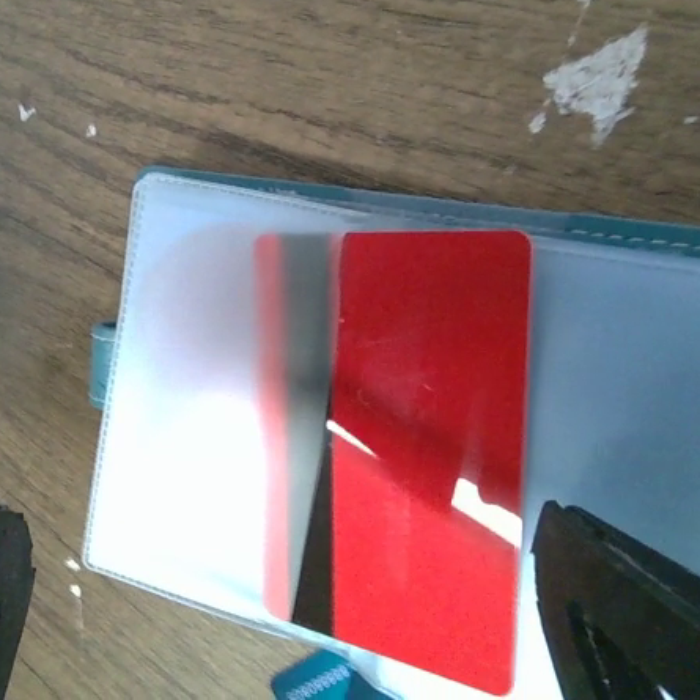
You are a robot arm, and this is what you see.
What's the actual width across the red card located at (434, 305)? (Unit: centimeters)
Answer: 3.5 cm
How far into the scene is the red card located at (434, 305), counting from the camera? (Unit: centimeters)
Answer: 11.0 cm
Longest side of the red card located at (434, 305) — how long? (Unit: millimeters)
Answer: 84 mm
